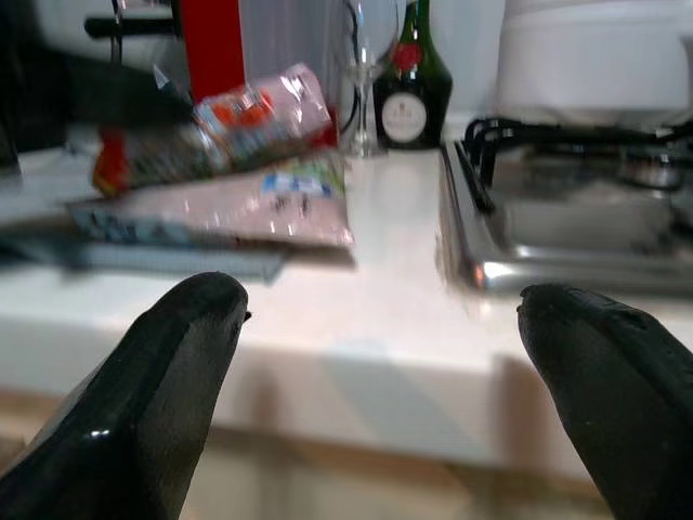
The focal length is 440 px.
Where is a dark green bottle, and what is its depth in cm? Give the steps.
Pixel: (413, 91)
Opposite edges: (382, 74), (449, 74)
Span in pixels = 449 - 382 = 67 px
Real span ≈ 8.3 cm
Distance from the camera = focal length * real span / span in pixels = 440 * 8.3 / 67 = 54.5 cm
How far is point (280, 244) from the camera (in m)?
0.19
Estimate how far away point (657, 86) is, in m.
0.35
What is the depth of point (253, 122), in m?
0.21
